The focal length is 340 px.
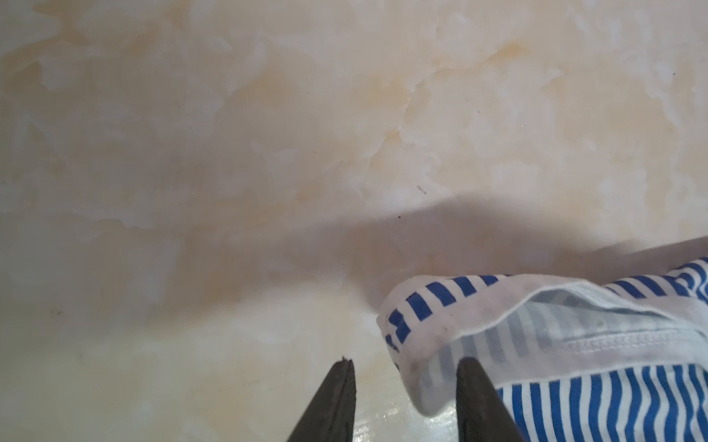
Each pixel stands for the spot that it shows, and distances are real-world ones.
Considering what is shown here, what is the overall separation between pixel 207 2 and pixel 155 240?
0.085 metres

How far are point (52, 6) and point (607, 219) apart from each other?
0.763 ft

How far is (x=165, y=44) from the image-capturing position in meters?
0.131

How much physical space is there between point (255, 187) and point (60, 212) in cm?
6.6

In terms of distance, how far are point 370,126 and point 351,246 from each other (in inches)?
1.81

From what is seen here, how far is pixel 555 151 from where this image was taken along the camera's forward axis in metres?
0.139

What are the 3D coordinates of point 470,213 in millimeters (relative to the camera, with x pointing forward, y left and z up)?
(141, -50, 3)

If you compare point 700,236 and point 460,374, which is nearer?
point 460,374

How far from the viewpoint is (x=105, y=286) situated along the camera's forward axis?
0.456ft

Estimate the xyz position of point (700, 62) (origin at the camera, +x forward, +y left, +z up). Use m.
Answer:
(0.137, -0.167, 0.071)

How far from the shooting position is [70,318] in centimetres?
14.0

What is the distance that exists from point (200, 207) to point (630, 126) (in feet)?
0.617

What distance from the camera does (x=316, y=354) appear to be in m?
0.144

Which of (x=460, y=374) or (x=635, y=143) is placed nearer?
(x=460, y=374)

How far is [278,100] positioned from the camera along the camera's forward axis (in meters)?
0.134

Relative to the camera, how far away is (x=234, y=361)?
14.3cm

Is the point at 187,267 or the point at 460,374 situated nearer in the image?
the point at 460,374

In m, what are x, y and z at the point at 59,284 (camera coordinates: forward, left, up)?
(0.138, 0.103, -0.020)

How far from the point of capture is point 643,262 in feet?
0.478

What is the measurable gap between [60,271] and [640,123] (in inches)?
9.58

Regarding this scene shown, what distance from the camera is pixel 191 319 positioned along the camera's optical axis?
0.463ft
